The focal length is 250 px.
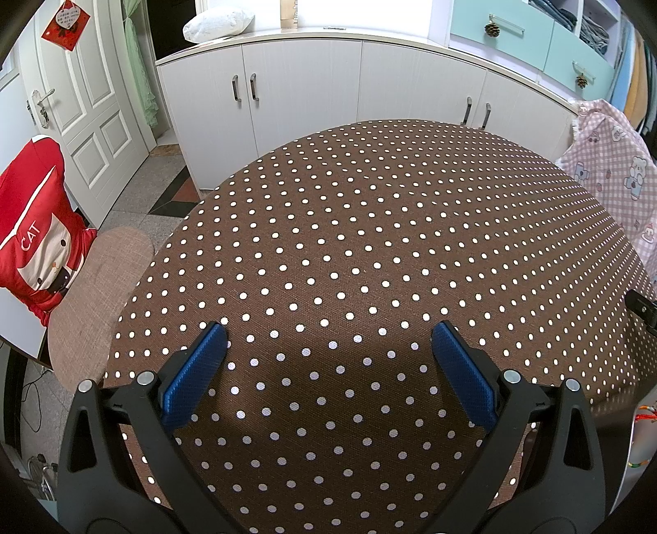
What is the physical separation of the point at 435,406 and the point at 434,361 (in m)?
0.022

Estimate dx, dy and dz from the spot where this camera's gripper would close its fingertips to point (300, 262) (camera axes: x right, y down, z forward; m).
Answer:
(-0.016, -0.030, 0.002)

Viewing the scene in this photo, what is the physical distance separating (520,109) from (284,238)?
0.871m

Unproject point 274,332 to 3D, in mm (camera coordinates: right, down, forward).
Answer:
(-26, 36, 110)

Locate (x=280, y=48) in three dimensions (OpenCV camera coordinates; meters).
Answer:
(-0.152, -0.619, 0.568)

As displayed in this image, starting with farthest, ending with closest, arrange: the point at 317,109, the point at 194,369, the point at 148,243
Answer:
the point at 317,109, the point at 148,243, the point at 194,369

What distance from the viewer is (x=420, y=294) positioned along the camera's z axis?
4.82 inches

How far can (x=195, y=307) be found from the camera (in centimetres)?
11.5

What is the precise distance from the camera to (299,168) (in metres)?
0.181

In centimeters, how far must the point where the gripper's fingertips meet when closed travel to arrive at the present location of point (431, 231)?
8.1

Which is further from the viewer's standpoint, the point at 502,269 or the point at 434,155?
the point at 434,155

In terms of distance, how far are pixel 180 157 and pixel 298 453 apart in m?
1.917

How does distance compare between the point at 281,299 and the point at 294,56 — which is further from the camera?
the point at 294,56

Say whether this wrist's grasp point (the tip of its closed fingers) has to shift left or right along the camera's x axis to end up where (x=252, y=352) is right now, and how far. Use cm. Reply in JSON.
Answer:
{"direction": "left", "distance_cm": 3.5}

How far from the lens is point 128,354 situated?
0.095m

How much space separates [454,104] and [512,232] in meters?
0.684

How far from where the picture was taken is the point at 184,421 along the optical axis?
60mm

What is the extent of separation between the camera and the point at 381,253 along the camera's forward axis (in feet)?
0.449

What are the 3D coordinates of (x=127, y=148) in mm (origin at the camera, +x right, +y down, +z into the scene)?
(-1470, -762, 1269)

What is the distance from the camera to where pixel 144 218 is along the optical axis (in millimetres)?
1129

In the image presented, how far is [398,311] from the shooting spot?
117mm

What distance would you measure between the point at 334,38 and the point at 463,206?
27.14 inches

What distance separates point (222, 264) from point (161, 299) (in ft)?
0.138

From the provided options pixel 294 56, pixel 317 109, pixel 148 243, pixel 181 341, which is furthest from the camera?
pixel 317 109

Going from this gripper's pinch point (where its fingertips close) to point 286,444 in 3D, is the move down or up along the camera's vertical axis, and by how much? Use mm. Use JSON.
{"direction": "down", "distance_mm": 42}

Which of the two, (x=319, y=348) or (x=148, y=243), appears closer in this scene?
(x=319, y=348)

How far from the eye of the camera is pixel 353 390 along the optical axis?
9.5cm
